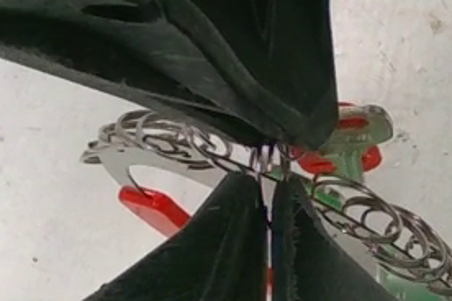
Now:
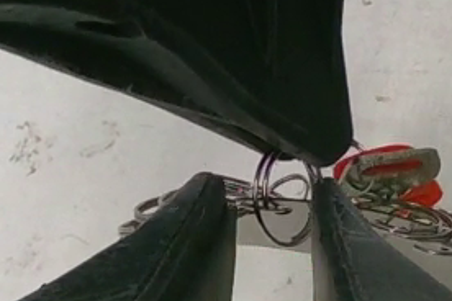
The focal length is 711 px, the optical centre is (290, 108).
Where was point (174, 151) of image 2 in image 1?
[67, 156]
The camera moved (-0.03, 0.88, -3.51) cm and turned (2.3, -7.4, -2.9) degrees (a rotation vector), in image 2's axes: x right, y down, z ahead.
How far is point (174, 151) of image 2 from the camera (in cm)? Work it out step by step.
Same point in image 1: (67, 156)
Lens distortion: small
Corrected for the turn = (67, 156) rotated by (-2.3, 7.4, 2.9) degrees = (161, 174)
Shift in y = 174 - 151 = 23 px
Pixels from centre = 174 - 108 = 66 px
Depth = (focal length · move down - pixels from centre · move ahead) / shift = (711 · 0.88 - 66 · (-3.51)) / 23 = (625.68 - (-231.66)) / 23 = 857.34 / 23 = 37.3 cm
